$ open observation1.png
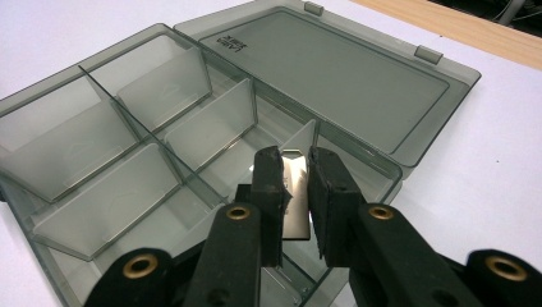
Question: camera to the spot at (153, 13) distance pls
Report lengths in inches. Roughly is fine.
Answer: It's roughly 11 in from the lens.

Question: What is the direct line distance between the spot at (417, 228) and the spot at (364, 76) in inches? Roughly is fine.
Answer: 5 in

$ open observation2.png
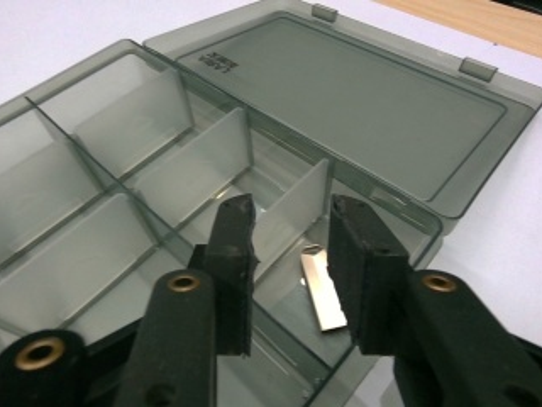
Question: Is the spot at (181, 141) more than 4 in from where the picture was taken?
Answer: yes

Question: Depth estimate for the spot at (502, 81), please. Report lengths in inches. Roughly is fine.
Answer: It's about 9 in away.

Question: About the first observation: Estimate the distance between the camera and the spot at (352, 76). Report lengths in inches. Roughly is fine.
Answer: I'd say 9 in.

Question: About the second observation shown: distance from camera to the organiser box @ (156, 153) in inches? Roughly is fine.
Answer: Somewhere near 8 in.

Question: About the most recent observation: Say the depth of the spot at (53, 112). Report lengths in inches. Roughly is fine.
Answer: It's about 7 in away.

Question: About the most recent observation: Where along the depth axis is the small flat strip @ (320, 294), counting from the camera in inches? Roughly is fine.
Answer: I'd say 6 in.

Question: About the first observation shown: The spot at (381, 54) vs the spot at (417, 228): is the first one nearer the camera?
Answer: no

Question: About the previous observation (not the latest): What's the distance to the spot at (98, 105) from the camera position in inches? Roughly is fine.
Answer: Close to 6 in.

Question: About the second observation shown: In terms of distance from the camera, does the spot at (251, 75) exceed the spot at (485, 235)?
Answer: yes

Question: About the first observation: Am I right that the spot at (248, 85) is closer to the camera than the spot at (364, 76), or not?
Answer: yes

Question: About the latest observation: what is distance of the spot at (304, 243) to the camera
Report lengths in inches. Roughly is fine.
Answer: Looks like 7 in.

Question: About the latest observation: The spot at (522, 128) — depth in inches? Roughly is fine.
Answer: About 8 in from the camera.

